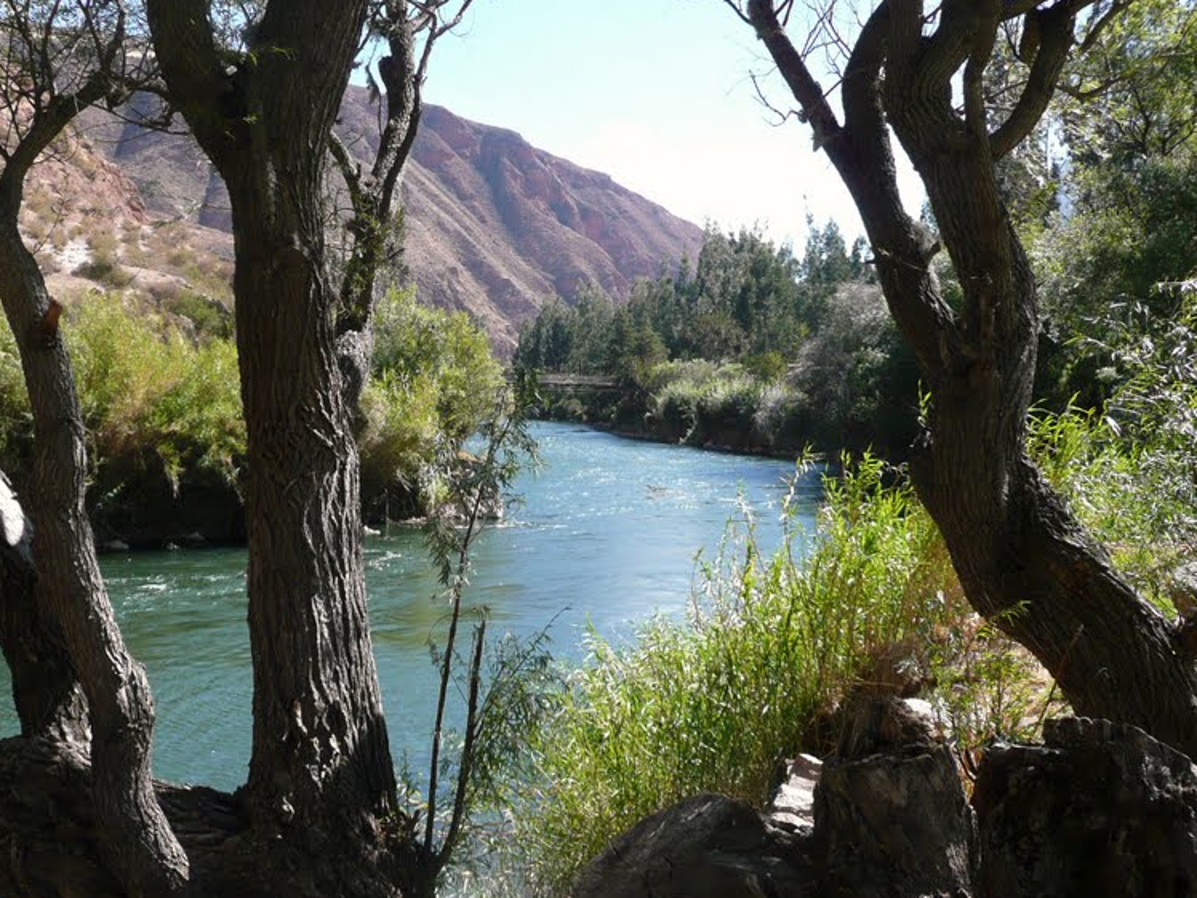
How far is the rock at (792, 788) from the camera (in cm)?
370.5
